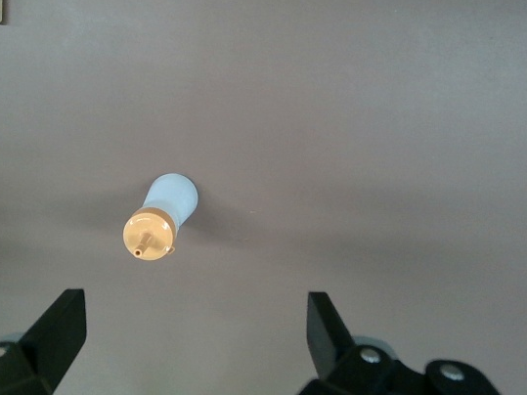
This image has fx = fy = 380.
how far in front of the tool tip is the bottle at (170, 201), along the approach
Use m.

Approx. 0.283 m

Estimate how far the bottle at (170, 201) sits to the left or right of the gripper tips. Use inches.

2.0 in to the left

